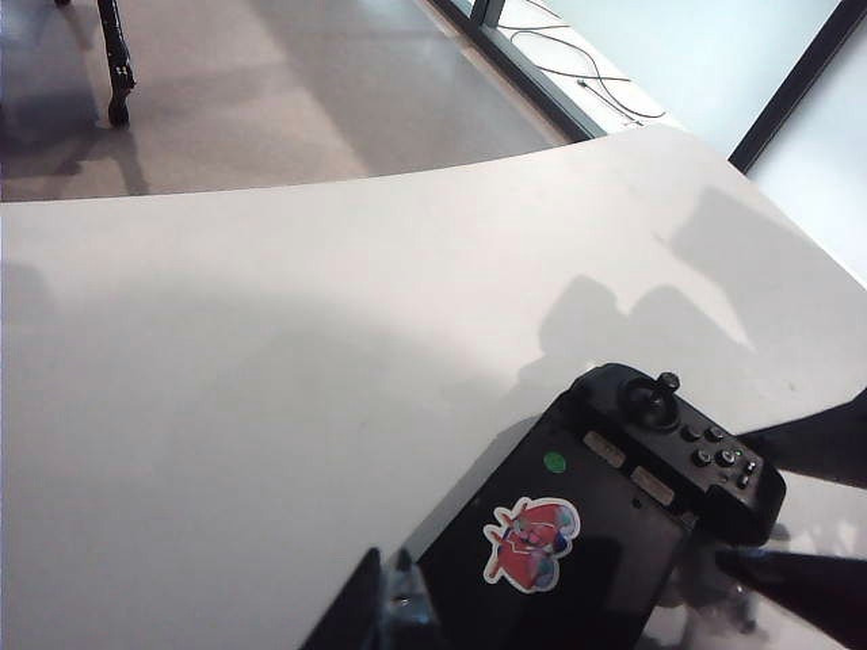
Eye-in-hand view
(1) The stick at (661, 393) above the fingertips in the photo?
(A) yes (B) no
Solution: A
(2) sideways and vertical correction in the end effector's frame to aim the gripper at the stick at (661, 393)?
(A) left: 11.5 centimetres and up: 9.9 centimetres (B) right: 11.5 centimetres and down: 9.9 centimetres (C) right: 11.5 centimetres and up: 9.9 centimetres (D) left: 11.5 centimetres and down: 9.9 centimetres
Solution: B
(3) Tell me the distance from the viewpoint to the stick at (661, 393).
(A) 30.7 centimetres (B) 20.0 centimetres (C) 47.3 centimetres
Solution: A
